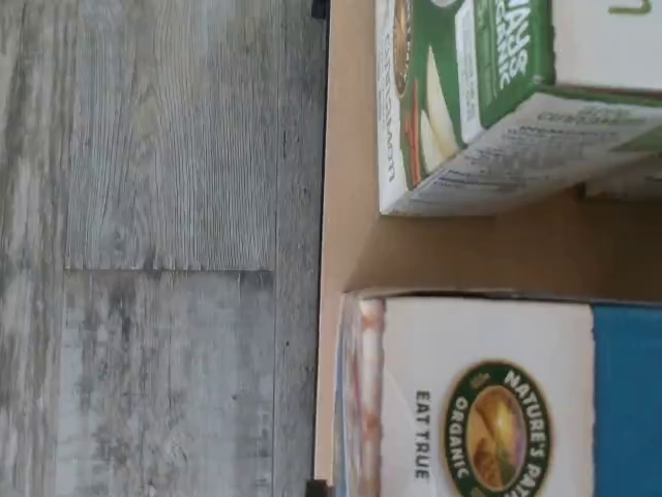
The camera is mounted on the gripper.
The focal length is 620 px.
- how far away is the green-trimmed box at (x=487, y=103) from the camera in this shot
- roughly 6.2 inches
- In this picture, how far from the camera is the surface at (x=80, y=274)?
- roughly 15.6 inches
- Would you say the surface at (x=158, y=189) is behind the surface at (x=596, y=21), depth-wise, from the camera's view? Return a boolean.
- true
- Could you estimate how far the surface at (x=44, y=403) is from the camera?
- roughly 15.3 inches
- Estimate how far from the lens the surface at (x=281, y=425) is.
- roughly 15.7 inches
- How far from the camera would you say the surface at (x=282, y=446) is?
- roughly 15.6 inches
